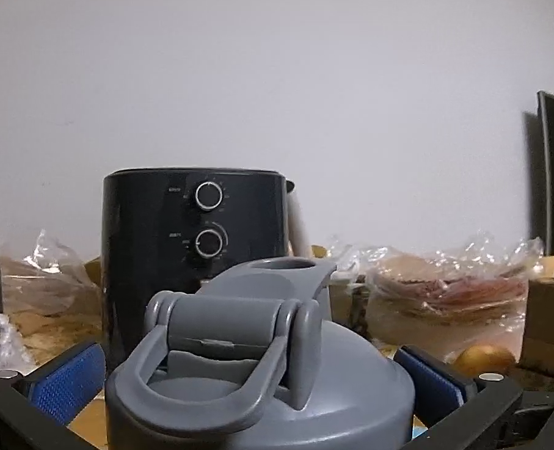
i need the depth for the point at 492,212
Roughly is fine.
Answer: 130 cm or so.
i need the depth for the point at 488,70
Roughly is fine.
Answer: 130 cm or so.
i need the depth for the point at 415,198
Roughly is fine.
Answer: 119 cm or so.
